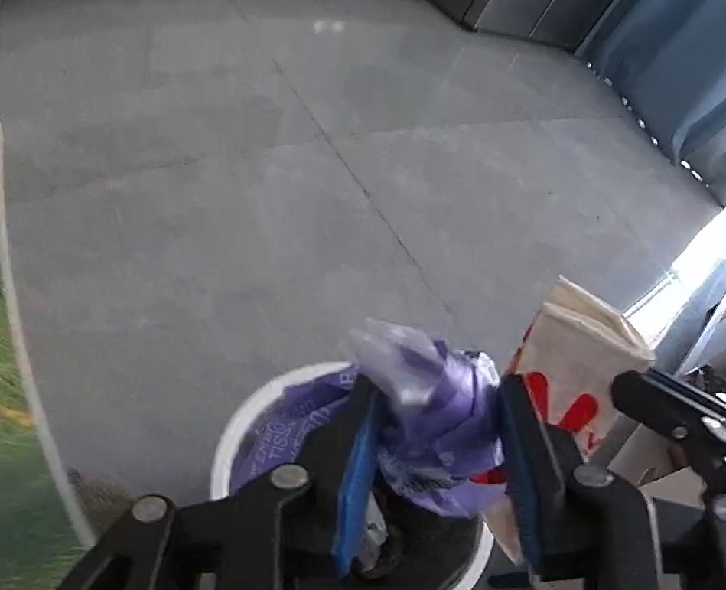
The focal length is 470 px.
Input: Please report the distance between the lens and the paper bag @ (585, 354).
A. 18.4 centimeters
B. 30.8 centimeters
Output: A
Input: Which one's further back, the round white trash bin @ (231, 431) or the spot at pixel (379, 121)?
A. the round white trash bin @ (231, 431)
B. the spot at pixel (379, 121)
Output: B
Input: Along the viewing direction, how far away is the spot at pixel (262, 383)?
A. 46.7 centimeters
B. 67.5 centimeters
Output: B
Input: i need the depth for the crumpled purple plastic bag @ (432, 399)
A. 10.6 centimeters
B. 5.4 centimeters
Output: A
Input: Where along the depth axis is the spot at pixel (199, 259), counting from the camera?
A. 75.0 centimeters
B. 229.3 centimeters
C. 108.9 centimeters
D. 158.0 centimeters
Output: A
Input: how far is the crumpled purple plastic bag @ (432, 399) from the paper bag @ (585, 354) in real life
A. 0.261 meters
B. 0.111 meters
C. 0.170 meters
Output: B
